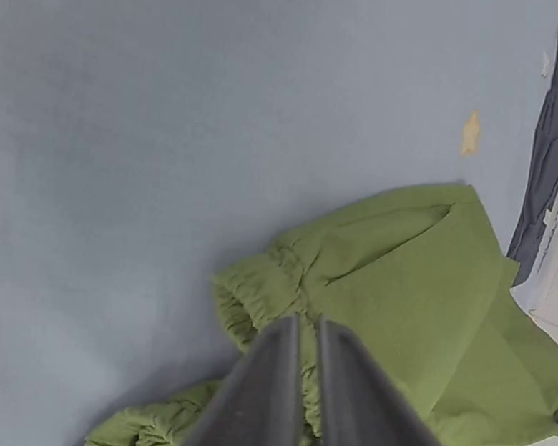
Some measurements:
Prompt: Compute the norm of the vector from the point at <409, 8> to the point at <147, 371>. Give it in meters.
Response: 0.21 meters

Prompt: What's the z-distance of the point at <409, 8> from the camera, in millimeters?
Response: 165 millimeters

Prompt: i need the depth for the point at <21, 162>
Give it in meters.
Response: 0.09 meters

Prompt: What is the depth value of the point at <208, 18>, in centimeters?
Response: 11 centimeters

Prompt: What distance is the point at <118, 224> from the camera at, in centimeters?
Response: 12 centimeters

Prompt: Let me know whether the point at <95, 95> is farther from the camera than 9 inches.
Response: no

